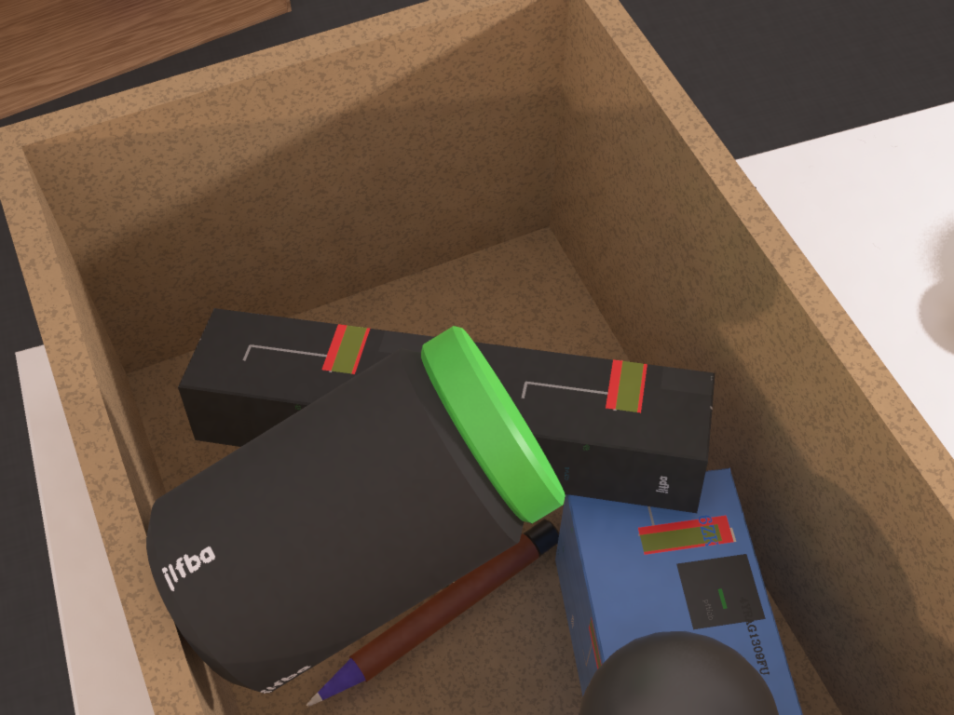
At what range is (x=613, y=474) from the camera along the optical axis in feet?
1.54

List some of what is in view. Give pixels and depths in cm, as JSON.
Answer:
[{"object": "jar", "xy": [348, 513], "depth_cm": 35.0}]

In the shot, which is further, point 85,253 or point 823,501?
point 85,253

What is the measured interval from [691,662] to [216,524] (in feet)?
0.51

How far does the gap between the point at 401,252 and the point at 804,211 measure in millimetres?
226

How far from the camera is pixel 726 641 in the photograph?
0.46 meters

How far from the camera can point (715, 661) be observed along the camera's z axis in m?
0.38

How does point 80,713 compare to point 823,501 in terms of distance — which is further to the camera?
point 80,713

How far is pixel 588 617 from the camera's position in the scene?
473 mm

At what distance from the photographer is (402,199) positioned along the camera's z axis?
58.4 cm

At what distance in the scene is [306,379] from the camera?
482mm

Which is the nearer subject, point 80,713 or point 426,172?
point 80,713

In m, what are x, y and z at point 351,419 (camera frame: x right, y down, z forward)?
(-0.037, 0.018, 0.359)

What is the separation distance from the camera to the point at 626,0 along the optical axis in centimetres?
182.8

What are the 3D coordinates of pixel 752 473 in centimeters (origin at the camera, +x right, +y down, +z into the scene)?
(11.7, 4.9, 51.5)

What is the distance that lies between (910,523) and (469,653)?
20.6 cm

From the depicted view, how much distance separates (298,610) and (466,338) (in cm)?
9.6

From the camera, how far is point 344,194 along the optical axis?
0.56 meters
